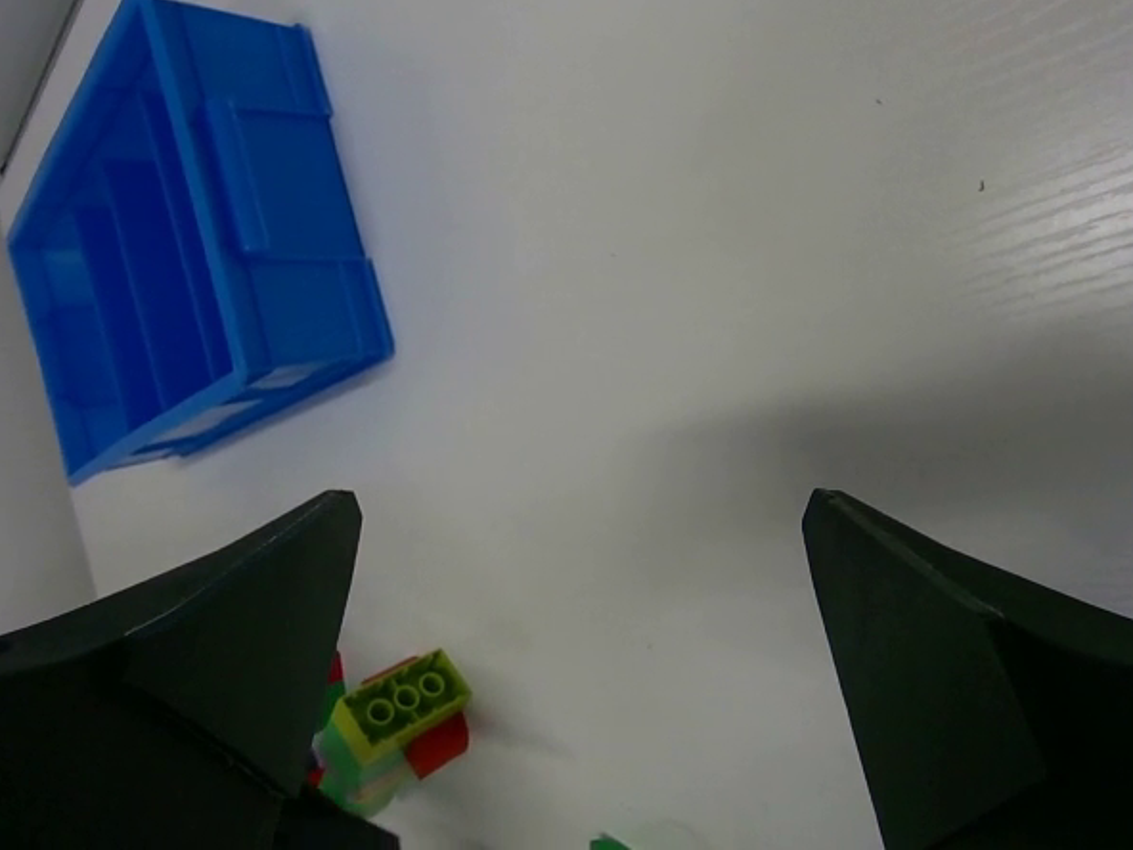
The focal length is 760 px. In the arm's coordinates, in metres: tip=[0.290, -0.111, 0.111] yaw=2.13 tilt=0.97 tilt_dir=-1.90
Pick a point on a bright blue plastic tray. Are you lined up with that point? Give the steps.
Bright blue plastic tray: pixel (194, 274)
Spot straight below the gripper: (847, 418)
Error right in the picture ≈ -0.347 m
Error up in the picture ≈ 0.047 m
Picture right, in the arm's axes = (cos(yaw), sin(yaw)) = (cos(2.13), sin(2.13)) = (-0.531, 0.848)
Picture up, in the arm's axes = (-sin(yaw), cos(yaw)) = (-0.848, -0.531)
Move = error right * picture right + error up * picture up = -0.347 * (-0.531, 0.848) + 0.047 * (-0.848, -0.531) = (0.144, -0.319) m
New position = tip + move = (0.290, -0.111) + (0.144, -0.319) = (0.434, -0.430) m
Length of the move = sqrt(0.144^2 + (-0.319)^2) = 0.350 m
Lined up (within 0.02 m)? 0.350 >= 0.02, so no
